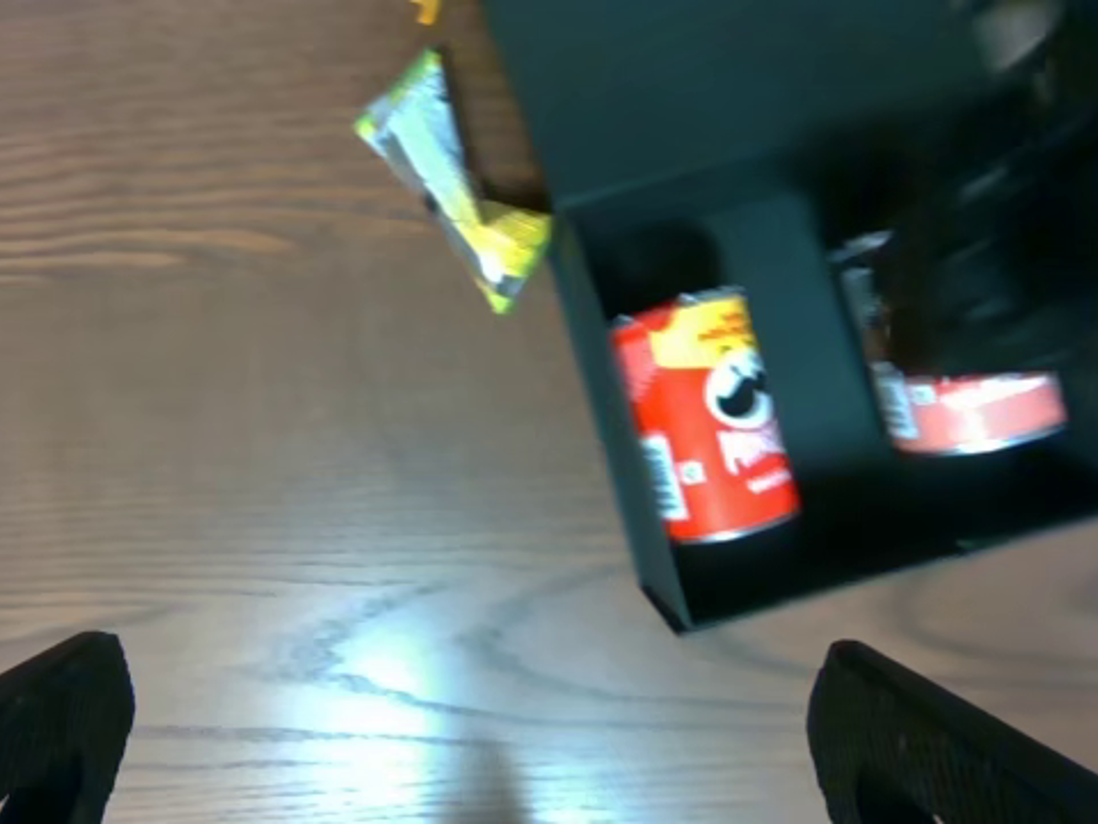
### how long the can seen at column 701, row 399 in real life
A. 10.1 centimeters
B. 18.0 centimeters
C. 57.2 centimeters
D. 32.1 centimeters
A.

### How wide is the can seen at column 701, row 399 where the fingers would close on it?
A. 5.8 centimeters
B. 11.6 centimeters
A.

